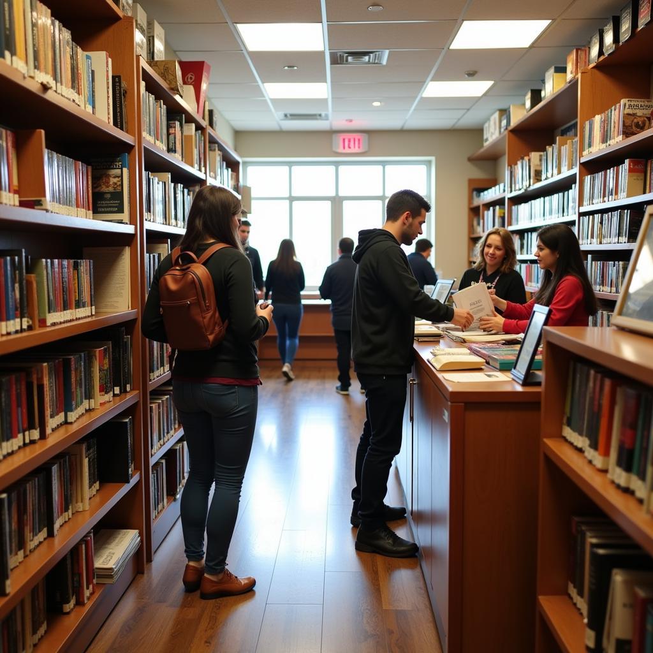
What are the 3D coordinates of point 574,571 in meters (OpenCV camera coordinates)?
(0.62, 0.61, 1.57)

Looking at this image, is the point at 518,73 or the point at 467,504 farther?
the point at 518,73

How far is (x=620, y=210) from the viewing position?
3.88 metres

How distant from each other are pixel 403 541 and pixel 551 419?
1.38m

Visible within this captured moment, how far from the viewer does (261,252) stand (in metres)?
9.06

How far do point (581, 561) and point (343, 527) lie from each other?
169 centimetres

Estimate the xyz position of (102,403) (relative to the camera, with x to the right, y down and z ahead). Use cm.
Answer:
(-84, 29, 237)

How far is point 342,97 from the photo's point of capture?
6.54 metres

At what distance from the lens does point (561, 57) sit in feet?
17.1

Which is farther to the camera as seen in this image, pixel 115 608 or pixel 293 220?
pixel 293 220

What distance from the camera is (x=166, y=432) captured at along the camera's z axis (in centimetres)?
315

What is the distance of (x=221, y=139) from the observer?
462 cm

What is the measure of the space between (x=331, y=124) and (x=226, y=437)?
20.8ft

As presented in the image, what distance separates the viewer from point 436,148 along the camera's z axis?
8.34m

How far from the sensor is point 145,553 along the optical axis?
269 centimetres

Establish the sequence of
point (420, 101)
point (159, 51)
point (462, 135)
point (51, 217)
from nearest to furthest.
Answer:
point (51, 217)
point (159, 51)
point (420, 101)
point (462, 135)

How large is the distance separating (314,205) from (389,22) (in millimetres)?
4669

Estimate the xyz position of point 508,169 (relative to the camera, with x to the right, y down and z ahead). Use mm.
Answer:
(1817, -1569, 6289)

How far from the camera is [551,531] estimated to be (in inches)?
63.2

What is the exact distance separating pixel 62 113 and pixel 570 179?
4157 mm

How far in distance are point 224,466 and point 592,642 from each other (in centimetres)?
139

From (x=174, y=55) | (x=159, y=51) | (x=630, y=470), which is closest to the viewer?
(x=630, y=470)

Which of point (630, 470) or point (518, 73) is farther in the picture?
point (518, 73)
